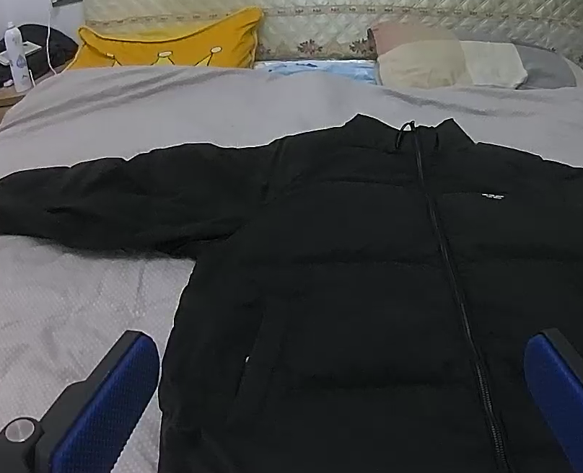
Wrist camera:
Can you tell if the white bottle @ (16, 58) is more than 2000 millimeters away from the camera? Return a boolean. False
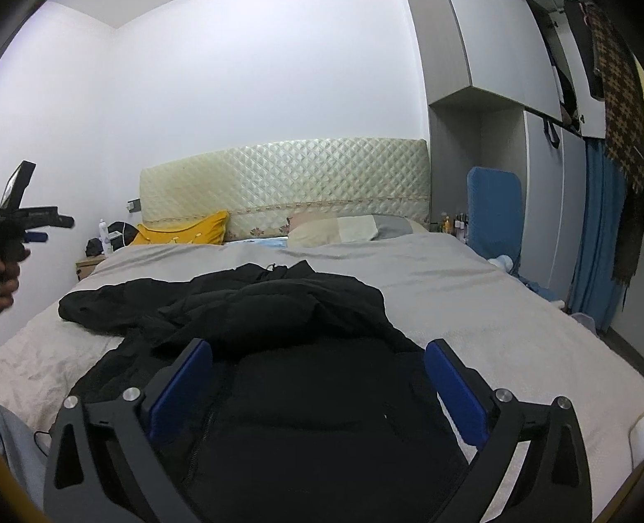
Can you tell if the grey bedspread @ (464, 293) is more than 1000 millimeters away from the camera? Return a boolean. False
